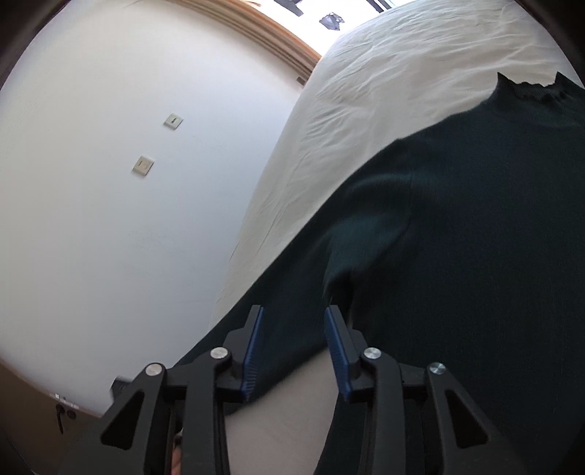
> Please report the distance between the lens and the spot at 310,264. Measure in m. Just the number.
0.222
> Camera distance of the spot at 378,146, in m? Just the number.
0.227
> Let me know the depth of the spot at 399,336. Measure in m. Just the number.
0.130
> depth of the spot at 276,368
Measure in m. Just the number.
0.194
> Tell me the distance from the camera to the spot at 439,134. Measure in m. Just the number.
0.163
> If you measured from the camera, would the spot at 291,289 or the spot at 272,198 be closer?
spot at 291,289
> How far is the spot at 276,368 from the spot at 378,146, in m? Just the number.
0.263
